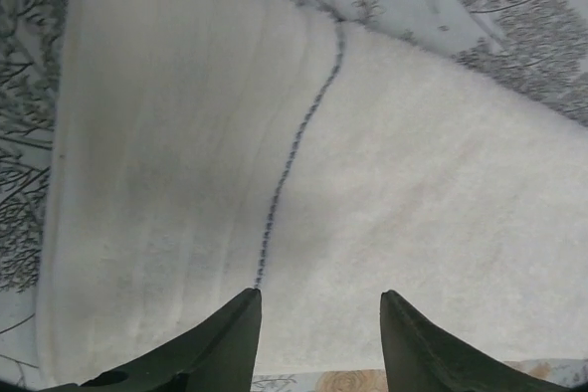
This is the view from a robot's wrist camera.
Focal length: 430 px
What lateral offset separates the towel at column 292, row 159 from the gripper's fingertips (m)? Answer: Left by 0.011 metres
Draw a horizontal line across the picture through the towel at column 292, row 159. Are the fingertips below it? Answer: Yes
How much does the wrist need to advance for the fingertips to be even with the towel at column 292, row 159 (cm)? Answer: Approx. 4.8 centimetres
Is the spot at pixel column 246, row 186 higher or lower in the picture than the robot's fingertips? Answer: Higher
